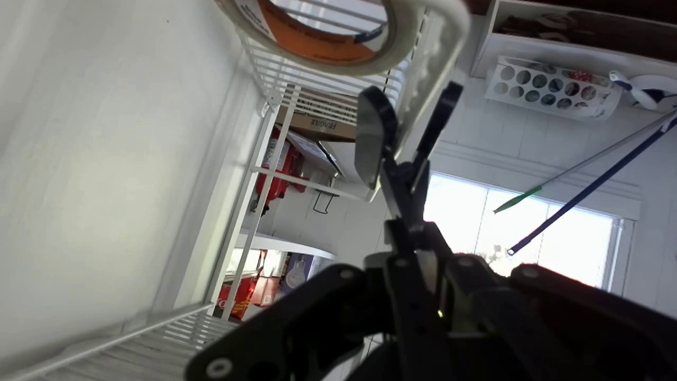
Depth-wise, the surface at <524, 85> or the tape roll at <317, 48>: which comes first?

I'd say the tape roll at <317, 48>.

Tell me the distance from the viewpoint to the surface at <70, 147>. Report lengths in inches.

The camera is 6.1in from the surface at <70, 147>.

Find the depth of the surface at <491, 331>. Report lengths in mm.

I'd say 91mm.

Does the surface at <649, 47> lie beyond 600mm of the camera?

yes

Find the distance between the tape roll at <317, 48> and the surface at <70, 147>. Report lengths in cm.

Around 11.9cm.

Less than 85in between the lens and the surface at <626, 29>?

yes

